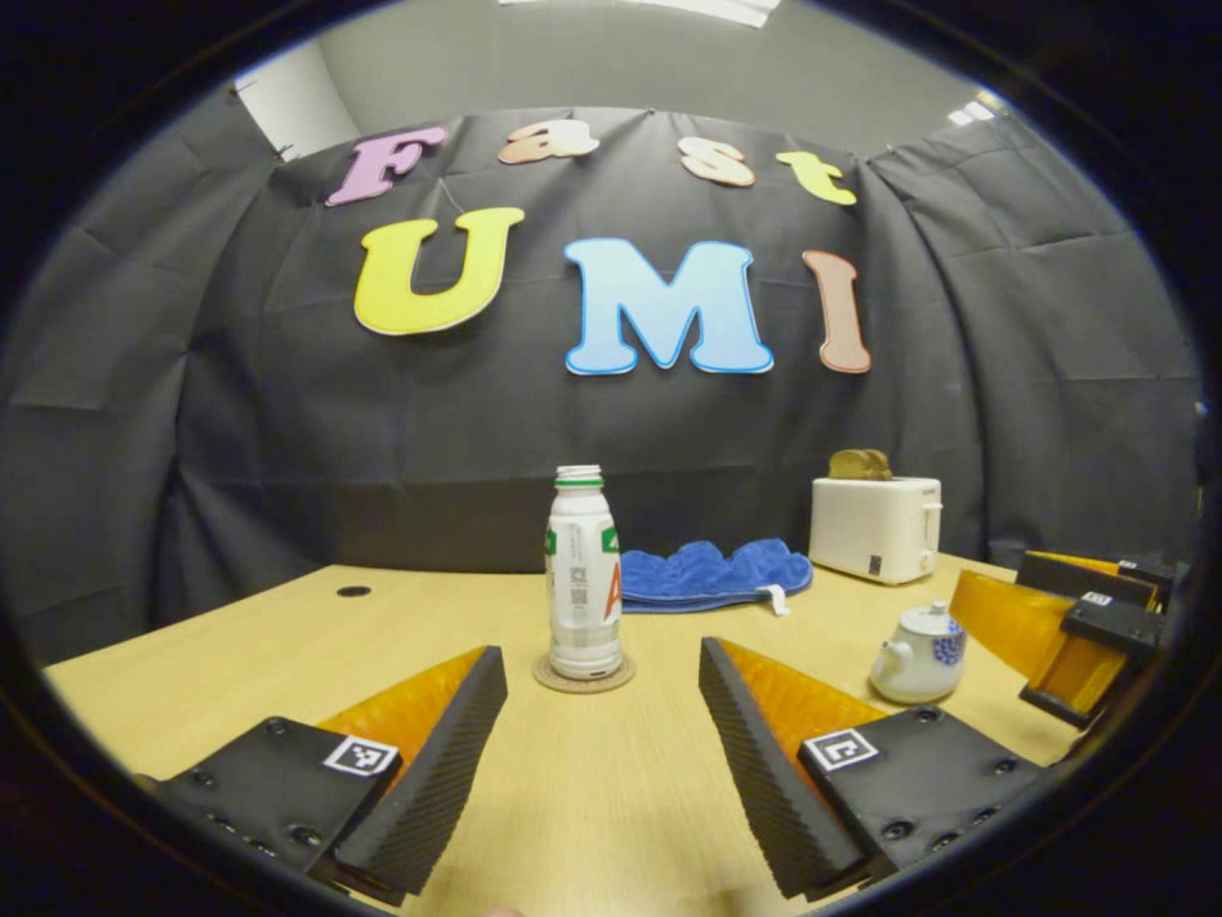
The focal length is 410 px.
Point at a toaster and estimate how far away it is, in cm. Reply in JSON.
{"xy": [875, 517], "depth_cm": 48.8}
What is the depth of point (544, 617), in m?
0.480
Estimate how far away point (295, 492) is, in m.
0.657
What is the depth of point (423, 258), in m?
0.677
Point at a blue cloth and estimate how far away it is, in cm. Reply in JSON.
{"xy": [691, 582], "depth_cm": 49.0}
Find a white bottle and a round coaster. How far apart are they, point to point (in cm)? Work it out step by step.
White bottle: at (583, 543), depth ≈ 30.9 cm
Round coaster: at (548, 675), depth ≈ 32.2 cm
Offset in the image plane ≈ 14.6 cm
Depth offset = 32.2 − 30.9 = 1.3 cm
Distance = √(offset in the image plane² + depth offset²) = √(14.6² + 1.3²) = 14.7 cm
